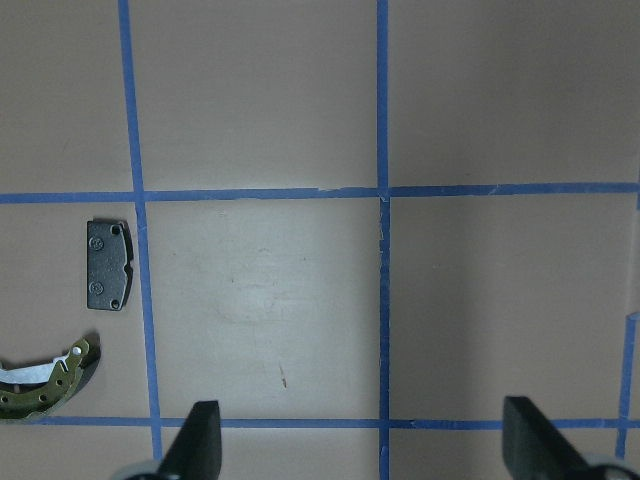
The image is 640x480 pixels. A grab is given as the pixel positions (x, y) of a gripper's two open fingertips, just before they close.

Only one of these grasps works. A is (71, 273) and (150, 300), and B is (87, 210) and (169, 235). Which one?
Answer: A

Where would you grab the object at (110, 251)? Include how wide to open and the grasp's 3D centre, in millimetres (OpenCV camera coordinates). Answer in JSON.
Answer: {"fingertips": [[82, 262], [142, 267]], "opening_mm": 60, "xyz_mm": [-213, 25, 462]}

